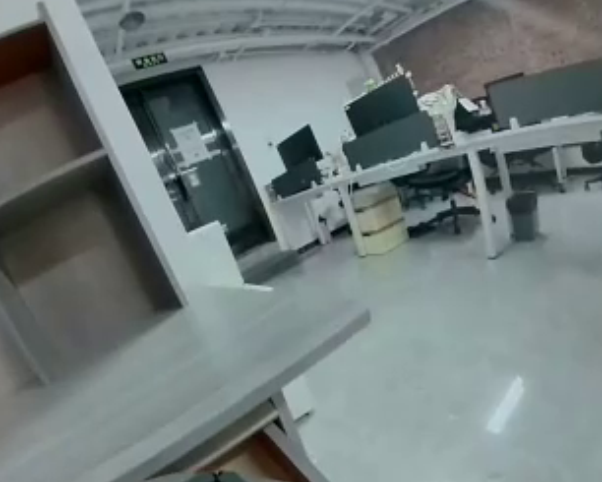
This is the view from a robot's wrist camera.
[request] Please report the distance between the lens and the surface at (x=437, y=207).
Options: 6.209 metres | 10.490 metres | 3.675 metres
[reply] 3.675 metres
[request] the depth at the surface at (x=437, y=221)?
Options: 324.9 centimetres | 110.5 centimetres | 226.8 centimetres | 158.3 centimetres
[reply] 324.9 centimetres
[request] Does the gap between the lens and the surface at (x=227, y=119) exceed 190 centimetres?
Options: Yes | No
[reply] Yes
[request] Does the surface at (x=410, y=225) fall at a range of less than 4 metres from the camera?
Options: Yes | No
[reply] Yes
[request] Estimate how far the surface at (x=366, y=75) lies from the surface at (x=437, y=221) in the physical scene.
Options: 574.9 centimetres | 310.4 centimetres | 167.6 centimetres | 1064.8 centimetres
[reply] 310.4 centimetres
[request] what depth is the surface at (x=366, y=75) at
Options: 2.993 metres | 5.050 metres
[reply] 5.050 metres
